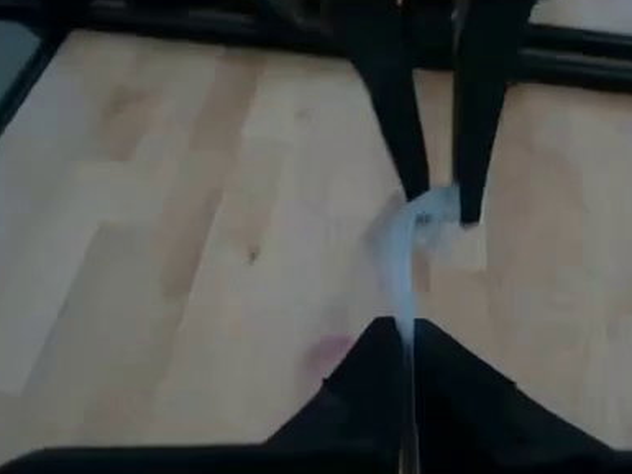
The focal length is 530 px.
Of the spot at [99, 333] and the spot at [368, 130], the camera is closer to the spot at [99, 333].
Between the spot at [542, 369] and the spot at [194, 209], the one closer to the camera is the spot at [542, 369].
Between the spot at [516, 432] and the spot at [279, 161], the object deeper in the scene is the spot at [279, 161].
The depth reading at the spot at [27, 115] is 48.5 cm.
